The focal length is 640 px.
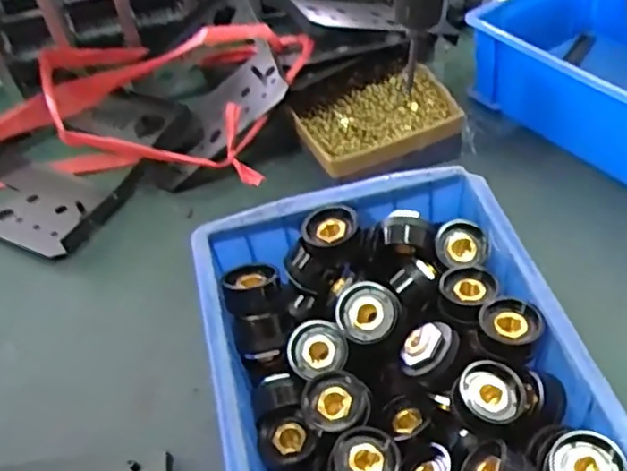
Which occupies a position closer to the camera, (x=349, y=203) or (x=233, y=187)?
(x=349, y=203)

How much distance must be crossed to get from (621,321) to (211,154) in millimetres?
368

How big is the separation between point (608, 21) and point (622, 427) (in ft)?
1.684

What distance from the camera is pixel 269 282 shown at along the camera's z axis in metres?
0.413

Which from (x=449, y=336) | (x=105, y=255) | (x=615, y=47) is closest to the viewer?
(x=449, y=336)

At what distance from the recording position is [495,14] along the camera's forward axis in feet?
2.031

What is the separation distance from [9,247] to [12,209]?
0.144 feet

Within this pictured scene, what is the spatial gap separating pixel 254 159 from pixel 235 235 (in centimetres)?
17.3

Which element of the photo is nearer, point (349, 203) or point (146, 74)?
point (349, 203)

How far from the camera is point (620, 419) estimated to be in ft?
1.015

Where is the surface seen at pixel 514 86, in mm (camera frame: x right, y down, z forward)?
(185, -135, 582)

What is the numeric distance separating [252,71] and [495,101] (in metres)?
0.231

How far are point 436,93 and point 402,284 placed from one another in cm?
25.2

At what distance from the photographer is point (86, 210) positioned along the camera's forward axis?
57.9 centimetres

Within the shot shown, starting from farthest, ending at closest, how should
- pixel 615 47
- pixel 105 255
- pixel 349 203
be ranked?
pixel 615 47 → pixel 105 255 → pixel 349 203

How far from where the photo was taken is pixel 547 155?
58.5cm

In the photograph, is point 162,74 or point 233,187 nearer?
point 233,187

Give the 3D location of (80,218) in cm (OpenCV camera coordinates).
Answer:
(-19.6, -1.2, 57.0)

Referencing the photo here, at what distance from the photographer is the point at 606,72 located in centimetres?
66.6

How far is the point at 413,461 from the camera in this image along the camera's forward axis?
1.181 feet

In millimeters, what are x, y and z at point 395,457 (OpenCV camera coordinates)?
(46, 124, 343)

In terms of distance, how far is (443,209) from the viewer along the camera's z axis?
18.25 inches

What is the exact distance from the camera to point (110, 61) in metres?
0.709
